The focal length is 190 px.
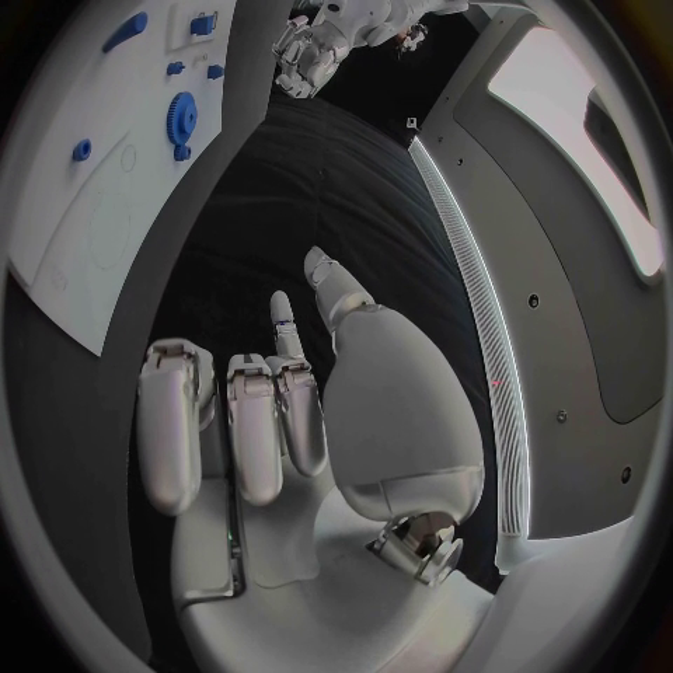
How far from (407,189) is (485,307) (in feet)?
3.533

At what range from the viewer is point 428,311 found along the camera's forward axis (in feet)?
3.044

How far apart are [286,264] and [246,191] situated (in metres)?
0.346

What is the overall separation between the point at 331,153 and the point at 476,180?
52.02 inches

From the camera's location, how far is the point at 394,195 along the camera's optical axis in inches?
50.28

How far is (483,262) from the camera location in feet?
3.754

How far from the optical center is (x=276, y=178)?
75.4cm

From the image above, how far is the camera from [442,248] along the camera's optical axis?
1.342 metres

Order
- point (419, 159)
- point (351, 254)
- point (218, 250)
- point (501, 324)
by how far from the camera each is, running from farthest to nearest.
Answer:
point (419, 159)
point (501, 324)
point (351, 254)
point (218, 250)

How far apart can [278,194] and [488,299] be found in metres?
1.449

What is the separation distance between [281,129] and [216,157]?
106.5cm

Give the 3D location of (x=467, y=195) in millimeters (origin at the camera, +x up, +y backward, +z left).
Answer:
(1040, -1292, -1257)

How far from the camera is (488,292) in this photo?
1.087 m

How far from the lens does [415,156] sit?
6.787 feet

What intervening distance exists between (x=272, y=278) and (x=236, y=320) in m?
0.165

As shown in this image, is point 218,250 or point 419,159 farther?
point 419,159

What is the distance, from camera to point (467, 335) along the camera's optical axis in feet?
3.527

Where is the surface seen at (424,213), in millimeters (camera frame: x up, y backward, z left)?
(875, -1434, -826)

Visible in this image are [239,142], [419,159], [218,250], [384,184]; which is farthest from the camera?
[419,159]

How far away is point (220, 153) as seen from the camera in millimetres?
311

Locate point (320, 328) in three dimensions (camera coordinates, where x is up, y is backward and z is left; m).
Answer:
(0.019, -0.591, 0.035)

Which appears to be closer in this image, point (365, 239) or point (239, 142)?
point (239, 142)

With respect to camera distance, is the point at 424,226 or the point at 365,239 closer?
the point at 365,239
